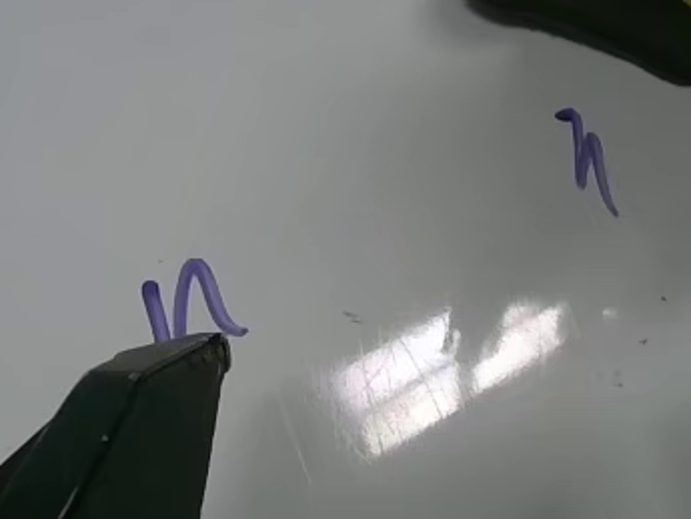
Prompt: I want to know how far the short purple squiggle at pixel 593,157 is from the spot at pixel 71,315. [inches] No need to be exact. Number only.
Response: 4

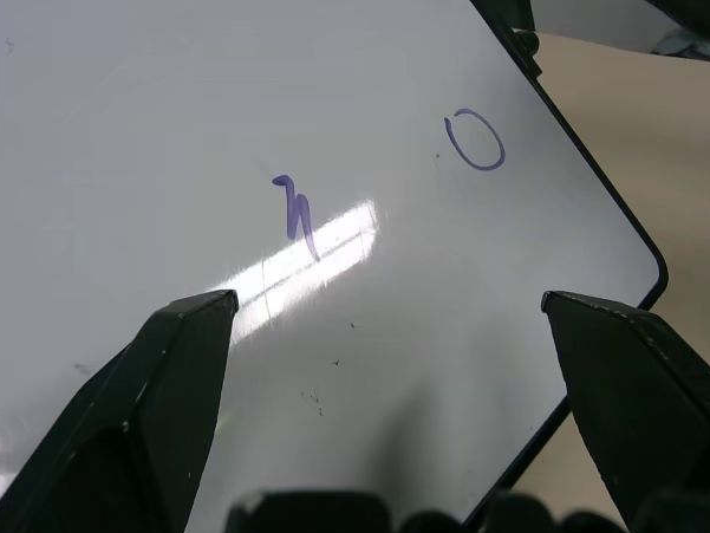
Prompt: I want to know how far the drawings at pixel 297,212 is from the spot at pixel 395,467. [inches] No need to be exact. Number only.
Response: 3

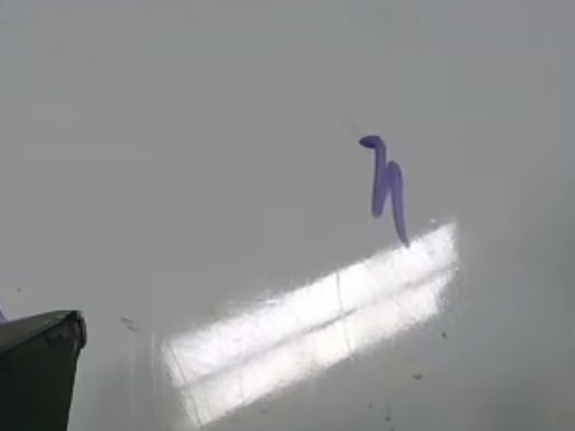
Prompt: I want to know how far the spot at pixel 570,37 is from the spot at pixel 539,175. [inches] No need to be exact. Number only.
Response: 2

